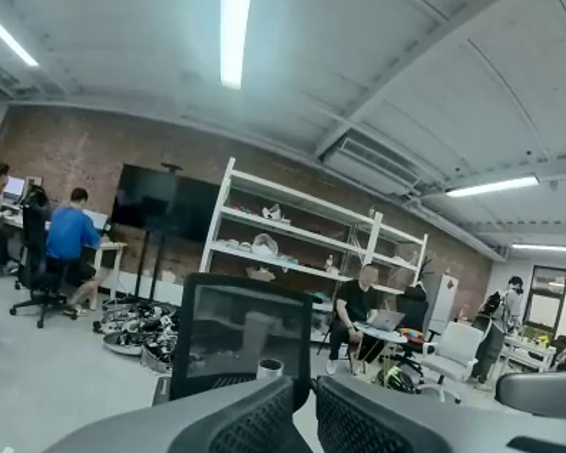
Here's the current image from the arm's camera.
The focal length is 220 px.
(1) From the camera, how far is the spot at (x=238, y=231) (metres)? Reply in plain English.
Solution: Roughly 3.24 m from the viewpoint.
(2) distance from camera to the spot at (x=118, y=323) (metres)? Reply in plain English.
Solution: Roughly 1.80 m.
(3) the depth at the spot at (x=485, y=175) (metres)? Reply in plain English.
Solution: Roughly 2.48 m from the viewpoint.
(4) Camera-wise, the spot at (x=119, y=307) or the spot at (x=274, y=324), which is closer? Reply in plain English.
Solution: The closer one is the spot at (x=274, y=324).
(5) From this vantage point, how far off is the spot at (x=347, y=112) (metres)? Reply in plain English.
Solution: Close to 2.57 m.
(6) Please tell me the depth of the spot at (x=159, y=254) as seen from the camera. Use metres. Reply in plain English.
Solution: The spot at (x=159, y=254) sits about 2.74 m away.
